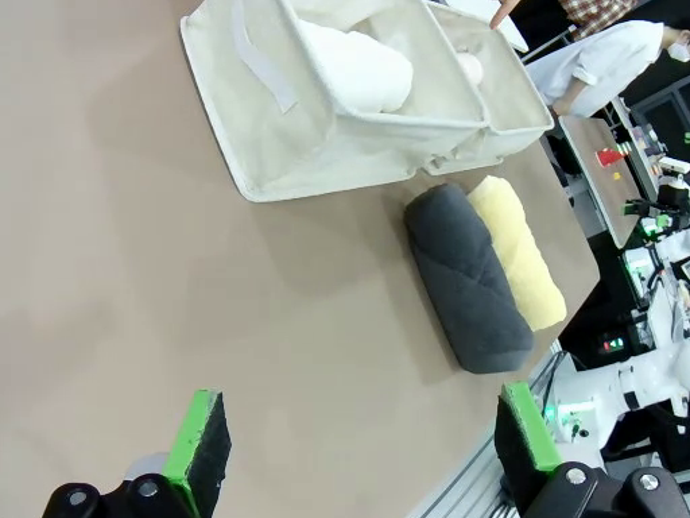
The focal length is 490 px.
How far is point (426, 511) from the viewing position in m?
0.628

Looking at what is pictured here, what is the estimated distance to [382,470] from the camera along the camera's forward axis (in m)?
0.417

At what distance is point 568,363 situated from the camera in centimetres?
105.7

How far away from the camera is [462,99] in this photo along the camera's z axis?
0.558 m

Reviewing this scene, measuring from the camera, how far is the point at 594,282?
1015 millimetres

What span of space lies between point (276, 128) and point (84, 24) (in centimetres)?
21.1

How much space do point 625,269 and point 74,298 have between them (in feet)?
6.665

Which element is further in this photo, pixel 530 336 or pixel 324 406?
pixel 530 336

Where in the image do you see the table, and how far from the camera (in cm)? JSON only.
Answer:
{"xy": [128, 271], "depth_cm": 33.0}

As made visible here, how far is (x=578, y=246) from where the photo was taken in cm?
101.6

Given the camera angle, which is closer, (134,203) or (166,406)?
(166,406)

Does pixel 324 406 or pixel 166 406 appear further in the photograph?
pixel 324 406

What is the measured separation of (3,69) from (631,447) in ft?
9.987

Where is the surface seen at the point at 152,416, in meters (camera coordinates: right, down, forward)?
(-0.131, 0.106, 0.304)

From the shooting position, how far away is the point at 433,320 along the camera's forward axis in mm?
551

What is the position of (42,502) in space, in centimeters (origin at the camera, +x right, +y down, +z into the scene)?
(-18.5, 14.7, 23.1)

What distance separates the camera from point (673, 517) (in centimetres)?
7.2

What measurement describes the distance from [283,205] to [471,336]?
24.0 cm
